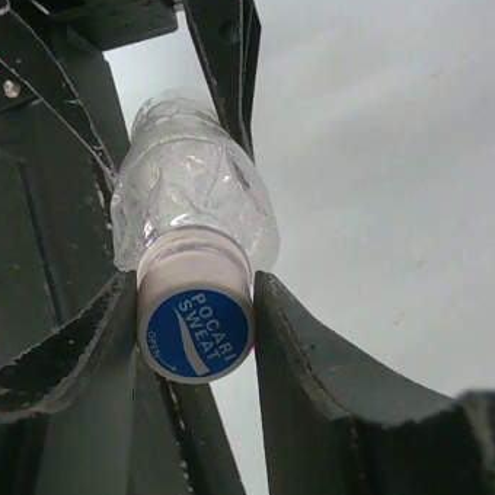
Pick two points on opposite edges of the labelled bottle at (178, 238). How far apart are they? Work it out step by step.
True span ≈ 5.5 cm
Endpoints: (115, 256), (272, 213)
Span in the image = √((272 - 115)² + (256 - 213)²) = 163 px
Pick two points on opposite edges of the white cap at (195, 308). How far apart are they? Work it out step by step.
True span ≈ 3.9 cm
Endpoints: (195, 227), (195, 382)
Span in the image = 382 - 227 = 155 px
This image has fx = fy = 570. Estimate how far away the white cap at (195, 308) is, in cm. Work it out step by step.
Distance = focal length × true span / span in the image = 570 × 3.9 / 155 = 14.3 cm
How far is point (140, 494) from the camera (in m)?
0.38
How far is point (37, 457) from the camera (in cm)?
4.8
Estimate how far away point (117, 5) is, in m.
0.23
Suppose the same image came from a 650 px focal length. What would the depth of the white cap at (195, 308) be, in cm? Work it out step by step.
Distance = focal length × true span / span in the image = 650 × 3.9 / 155 = 16.4 cm
